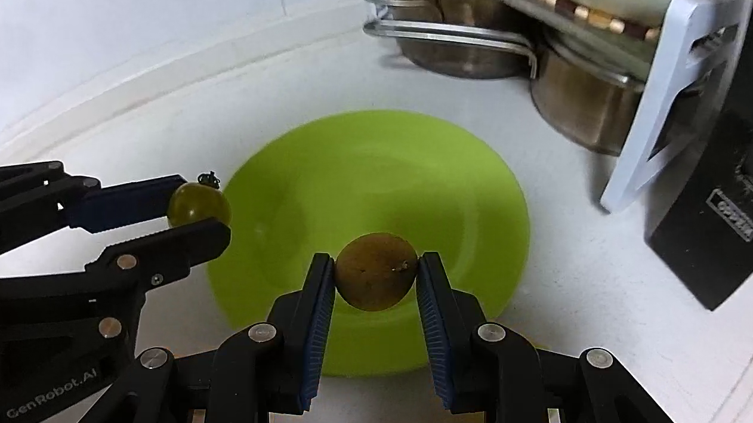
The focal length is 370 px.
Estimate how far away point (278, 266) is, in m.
0.23
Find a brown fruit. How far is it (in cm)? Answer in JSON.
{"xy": [376, 273], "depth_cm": 10.9}
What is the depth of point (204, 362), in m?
0.07
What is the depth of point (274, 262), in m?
0.23
